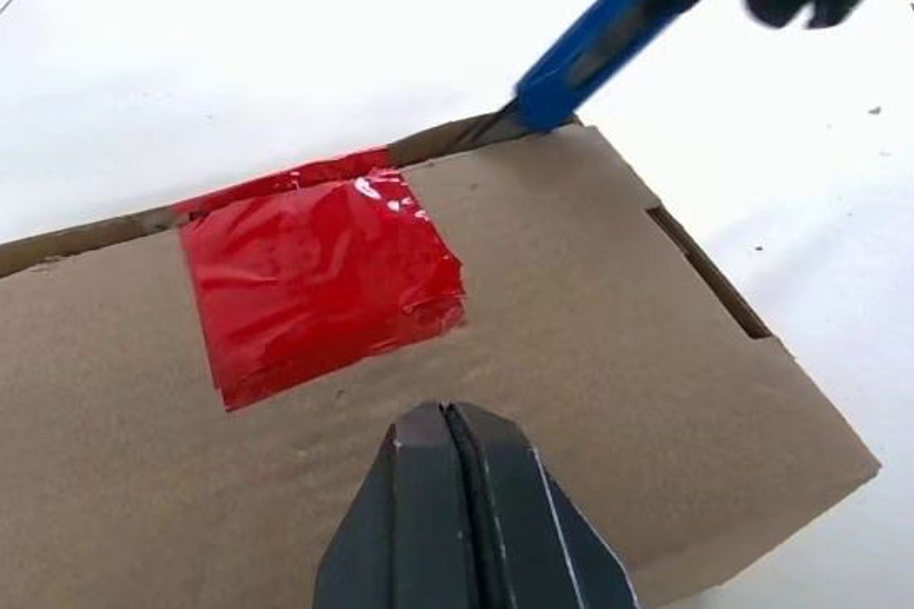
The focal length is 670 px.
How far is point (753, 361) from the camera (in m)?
0.114
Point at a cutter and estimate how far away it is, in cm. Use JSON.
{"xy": [599, 40], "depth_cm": 14.3}
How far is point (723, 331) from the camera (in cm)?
11.7
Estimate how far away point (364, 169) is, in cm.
14.2
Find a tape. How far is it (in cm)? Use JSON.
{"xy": [319, 291], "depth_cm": 12.2}
